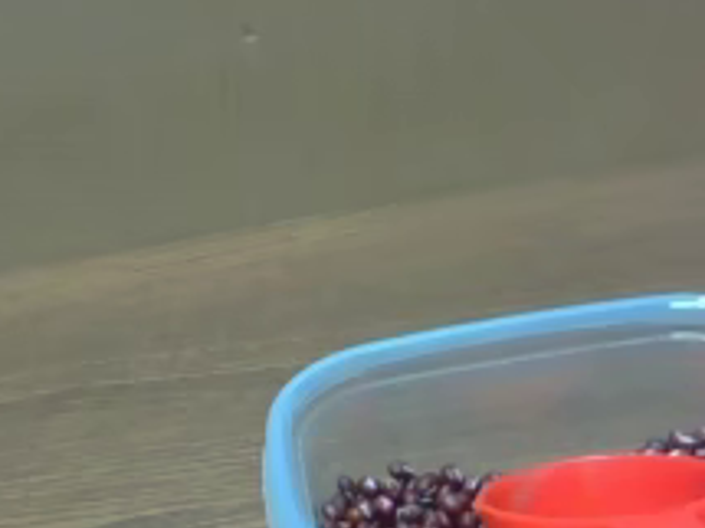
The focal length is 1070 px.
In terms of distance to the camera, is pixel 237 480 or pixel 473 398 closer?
pixel 473 398

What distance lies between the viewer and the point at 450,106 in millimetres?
612

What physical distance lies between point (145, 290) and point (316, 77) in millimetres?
148

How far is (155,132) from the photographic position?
0.594 metres

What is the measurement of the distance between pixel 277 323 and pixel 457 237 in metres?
0.114

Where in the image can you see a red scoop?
[621,516]

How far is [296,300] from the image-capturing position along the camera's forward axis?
21.42 inches

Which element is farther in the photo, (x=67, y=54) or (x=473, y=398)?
(x=67, y=54)

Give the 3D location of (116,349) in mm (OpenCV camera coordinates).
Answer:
(-116, 42, 518)

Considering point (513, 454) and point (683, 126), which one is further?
point (683, 126)

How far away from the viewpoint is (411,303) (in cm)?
52.8

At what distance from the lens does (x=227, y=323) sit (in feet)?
1.740

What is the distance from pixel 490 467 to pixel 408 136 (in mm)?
288

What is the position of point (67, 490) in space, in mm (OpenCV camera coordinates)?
(-114, 92, 419)

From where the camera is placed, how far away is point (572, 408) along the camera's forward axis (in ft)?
1.181

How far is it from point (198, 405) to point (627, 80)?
30.1 centimetres

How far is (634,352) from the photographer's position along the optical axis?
0.357 metres

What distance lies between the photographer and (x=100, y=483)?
422mm
